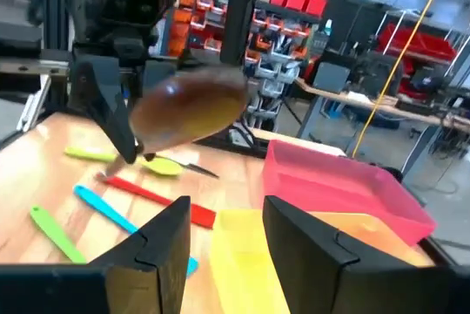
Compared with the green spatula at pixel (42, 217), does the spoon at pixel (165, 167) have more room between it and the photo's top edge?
no
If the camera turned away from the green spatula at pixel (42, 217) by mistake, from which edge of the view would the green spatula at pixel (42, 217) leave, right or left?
left
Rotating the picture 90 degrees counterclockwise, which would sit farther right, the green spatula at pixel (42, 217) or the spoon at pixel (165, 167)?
the green spatula
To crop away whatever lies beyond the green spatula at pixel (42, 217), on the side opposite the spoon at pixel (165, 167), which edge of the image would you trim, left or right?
left
